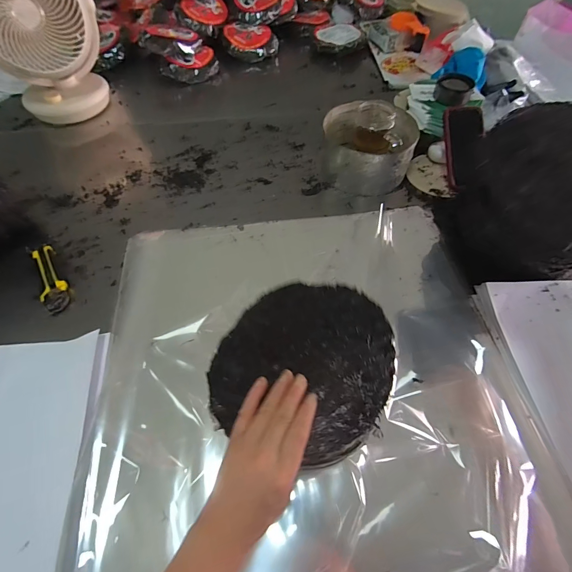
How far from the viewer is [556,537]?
15.02 inches

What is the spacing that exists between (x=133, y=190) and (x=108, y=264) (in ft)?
0.63

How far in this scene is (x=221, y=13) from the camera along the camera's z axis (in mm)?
1047

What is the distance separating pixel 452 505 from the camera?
0.37m

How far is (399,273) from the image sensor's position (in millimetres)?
548

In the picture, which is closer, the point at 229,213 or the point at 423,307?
the point at 423,307

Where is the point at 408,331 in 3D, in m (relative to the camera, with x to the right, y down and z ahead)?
(0.181, 0.068, 0.492)

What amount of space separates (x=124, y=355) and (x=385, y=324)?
350 millimetres

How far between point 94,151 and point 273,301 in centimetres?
65.1

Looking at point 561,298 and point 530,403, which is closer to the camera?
point 530,403

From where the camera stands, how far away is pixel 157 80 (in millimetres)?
1017

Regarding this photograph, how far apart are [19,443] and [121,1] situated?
1.37 metres

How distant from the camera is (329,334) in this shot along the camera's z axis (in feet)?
1.14

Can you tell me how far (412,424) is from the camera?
0.41 meters

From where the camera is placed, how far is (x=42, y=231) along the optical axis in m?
0.61

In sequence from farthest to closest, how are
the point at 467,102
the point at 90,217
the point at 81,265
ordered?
the point at 467,102 > the point at 90,217 > the point at 81,265

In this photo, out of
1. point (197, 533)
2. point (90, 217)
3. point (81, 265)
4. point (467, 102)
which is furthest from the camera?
point (467, 102)

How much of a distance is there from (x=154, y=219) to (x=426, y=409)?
1.853 feet

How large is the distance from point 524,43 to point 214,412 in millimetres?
1536

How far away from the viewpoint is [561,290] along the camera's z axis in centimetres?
51.9

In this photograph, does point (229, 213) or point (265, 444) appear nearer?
point (265, 444)

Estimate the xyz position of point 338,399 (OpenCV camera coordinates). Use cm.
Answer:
(4.7, 10.3, 30.1)

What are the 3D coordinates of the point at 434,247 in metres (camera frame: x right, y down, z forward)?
(0.262, -0.068, 0.585)
